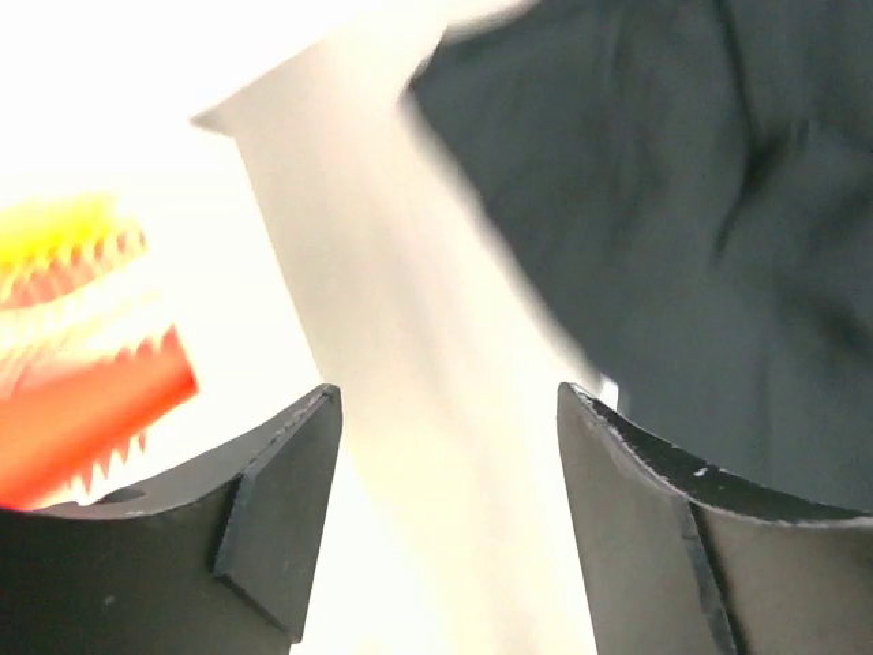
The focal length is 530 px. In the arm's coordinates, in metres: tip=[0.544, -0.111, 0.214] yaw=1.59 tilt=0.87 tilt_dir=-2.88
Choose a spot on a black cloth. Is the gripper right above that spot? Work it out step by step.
Black cloth: at (684, 205)
Spot straight below the gripper: (533, 348)
Offset right in the picture: about 0.085 m
Offset up in the picture: about 0.081 m
Picture right, in the arm's axes = (cos(yaw), sin(yaw)) = (cos(1.59), sin(1.59)) = (-0.019, 1.000)
Picture up, in the arm's axes = (-sin(yaw), cos(yaw)) = (-1.000, -0.019)
Move = offset right * picture right + offset up * picture up = 0.085 * (-0.019, 1.000) + 0.081 * (-1.000, -0.019) = (-0.083, 0.083) m
New position = tip + move = (0.544, -0.111) + (-0.083, 0.083) = (0.461, -0.028) m
Length of the move = sqrt((-0.083)^2 + 0.083^2) = 0.117 m
Lined up (within 0.02 m)? 0.117 >= 0.02, so no
